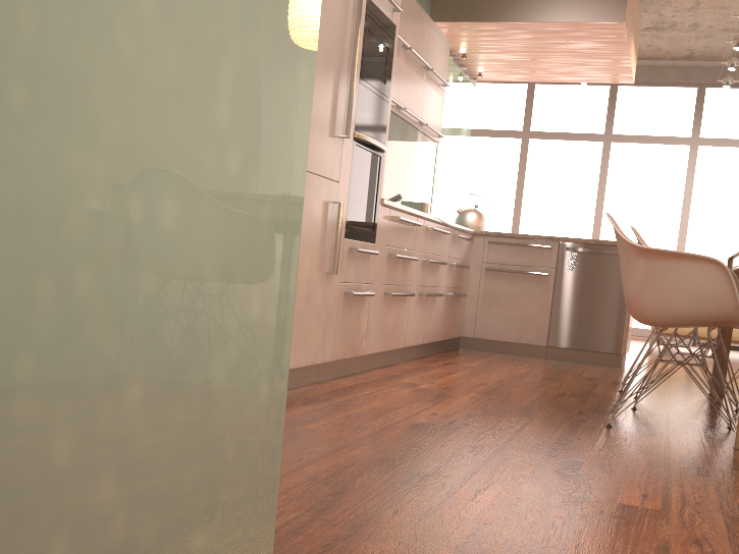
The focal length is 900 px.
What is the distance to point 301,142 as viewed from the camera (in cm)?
142

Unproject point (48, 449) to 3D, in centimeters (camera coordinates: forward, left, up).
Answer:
(88, 32, -17)

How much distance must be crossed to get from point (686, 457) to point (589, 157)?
8.99 metres

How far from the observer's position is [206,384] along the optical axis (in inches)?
46.8

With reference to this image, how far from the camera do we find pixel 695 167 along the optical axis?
36.8 ft

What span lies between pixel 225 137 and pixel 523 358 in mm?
5478

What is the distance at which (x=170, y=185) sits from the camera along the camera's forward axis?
3.50 ft

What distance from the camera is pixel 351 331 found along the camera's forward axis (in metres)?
4.38

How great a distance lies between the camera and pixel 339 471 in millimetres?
2321

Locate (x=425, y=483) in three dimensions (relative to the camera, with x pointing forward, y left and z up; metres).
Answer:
(2.28, -0.14, -0.53)

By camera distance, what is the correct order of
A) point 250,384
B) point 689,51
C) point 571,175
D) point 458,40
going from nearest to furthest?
point 250,384 < point 458,40 < point 689,51 < point 571,175

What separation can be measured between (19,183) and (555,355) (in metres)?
6.10

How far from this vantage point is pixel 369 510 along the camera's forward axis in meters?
1.96

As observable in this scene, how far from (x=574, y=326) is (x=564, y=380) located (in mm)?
1432

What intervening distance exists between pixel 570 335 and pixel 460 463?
421 centimetres

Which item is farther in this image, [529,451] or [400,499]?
[529,451]

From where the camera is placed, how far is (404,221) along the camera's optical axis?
16.1 ft

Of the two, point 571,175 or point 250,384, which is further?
point 571,175

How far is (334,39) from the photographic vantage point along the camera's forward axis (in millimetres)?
3833

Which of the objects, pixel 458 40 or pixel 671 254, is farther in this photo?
pixel 458 40

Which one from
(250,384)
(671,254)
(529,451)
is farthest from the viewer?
(671,254)

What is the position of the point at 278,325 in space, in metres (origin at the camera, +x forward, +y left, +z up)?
(1.40, 0.14, -0.08)

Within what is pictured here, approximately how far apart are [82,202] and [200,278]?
0.87ft
